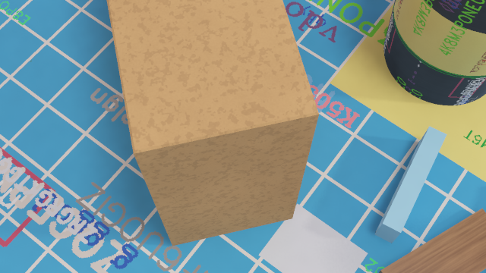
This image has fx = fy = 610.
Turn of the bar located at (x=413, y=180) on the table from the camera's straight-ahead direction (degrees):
29 degrees
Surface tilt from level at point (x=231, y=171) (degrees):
90 degrees
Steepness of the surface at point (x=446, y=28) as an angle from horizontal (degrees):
87 degrees
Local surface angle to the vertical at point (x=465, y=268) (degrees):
90 degrees
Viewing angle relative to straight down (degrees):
24 degrees
